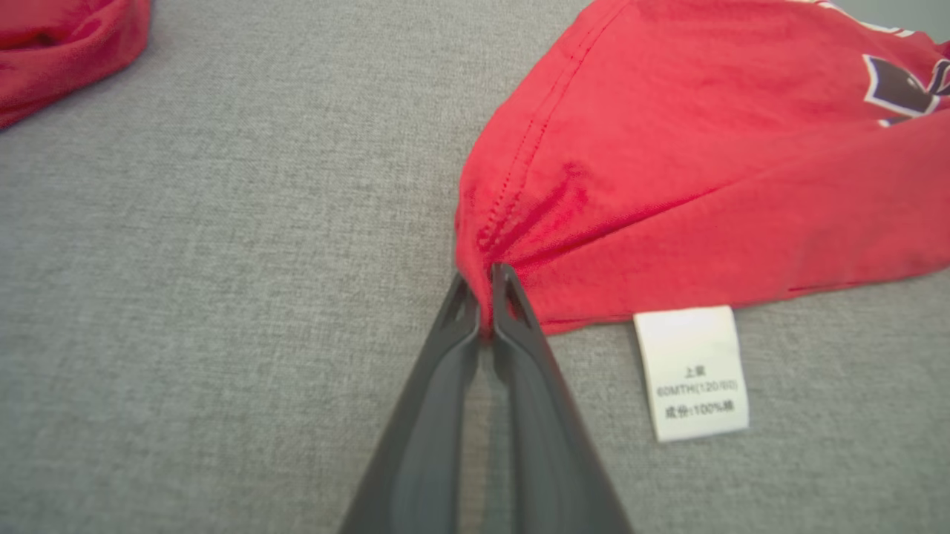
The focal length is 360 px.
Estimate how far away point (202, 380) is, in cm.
8.4
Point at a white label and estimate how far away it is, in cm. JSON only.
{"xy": [687, 338], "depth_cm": 9.7}
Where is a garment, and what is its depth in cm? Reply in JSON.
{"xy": [707, 165], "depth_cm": 12.7}
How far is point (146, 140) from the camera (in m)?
0.120
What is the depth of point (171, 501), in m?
0.073
